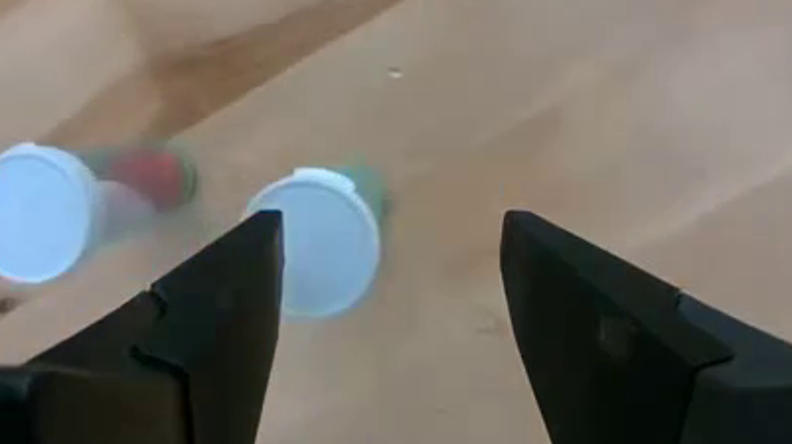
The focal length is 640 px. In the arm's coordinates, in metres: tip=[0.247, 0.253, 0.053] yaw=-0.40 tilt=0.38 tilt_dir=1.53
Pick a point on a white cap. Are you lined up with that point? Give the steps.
White cap: at (330, 233)
Spot straight below the gripper: (416, 204)
Gap right in the image ≈ -0.012 m
Gap up in the image ≈ 0.001 m
Image right, in the arm's axes = (cos(yaw), sin(yaw)) = (cos(-0.40), sin(-0.40)) = (0.921, -0.389)
Image up, in the arm's axes = (-sin(yaw), cos(yaw)) = (0.389, 0.921)
Move = gap right × image right + gap up × image up = -0.012 × (0.921, -0.389) + 0.001 × (0.389, 0.921) = (-0.011, 0.006) m
Goal = tip + move = (0.247, 0.253) + (-0.011, 0.006) = (0.236, 0.259) m
Distance to move = √((-0.011)² + 0.006²) = 0.013 m
Lined up (within 0.02 m)? 0.013 < 0.02, so yes
